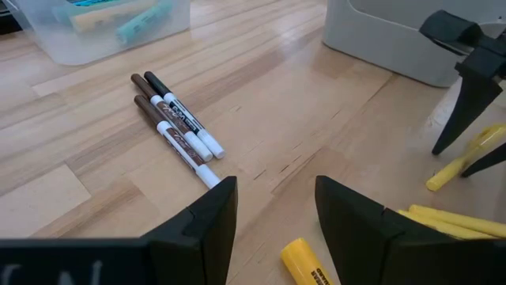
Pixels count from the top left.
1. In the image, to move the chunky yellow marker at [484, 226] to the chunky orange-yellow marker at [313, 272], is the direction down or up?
Down
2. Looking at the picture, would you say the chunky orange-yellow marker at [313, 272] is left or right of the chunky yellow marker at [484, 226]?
Left
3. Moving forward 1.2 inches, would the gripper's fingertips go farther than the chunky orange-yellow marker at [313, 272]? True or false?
True
